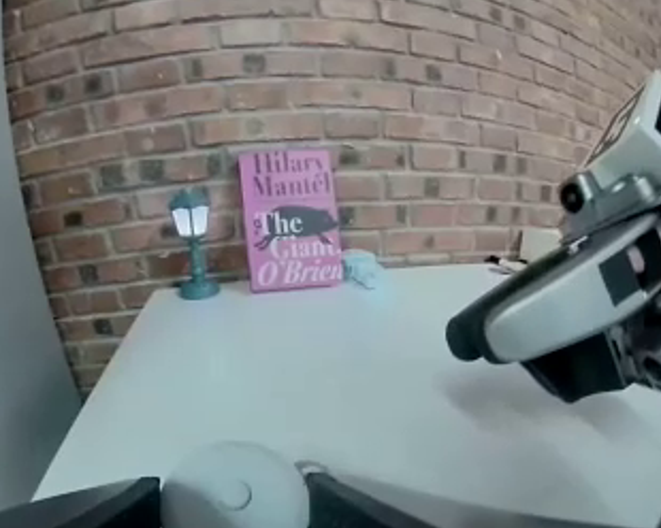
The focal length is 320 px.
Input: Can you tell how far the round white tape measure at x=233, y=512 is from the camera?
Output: 2.9 inches
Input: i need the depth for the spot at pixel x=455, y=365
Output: 13.9 inches
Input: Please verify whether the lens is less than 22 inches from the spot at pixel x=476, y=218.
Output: Nope
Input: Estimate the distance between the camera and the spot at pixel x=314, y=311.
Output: 18.6 inches
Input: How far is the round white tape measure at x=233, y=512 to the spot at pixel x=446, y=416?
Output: 9.5 inches
